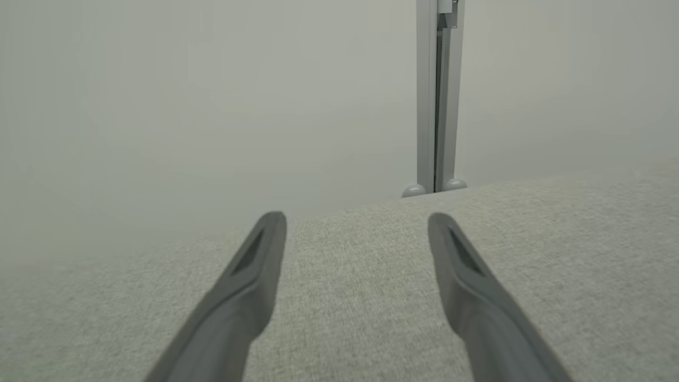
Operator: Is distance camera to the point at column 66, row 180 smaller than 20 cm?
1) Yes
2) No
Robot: 2
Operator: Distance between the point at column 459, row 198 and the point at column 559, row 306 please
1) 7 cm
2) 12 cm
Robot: 2
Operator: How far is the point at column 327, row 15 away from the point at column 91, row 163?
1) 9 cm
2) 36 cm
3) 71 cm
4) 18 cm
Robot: 2
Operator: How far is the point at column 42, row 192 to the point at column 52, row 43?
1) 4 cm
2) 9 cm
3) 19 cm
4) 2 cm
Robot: 3
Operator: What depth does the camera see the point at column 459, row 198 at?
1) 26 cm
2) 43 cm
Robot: 1
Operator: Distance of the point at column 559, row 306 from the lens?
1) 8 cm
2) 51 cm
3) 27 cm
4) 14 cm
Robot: 4
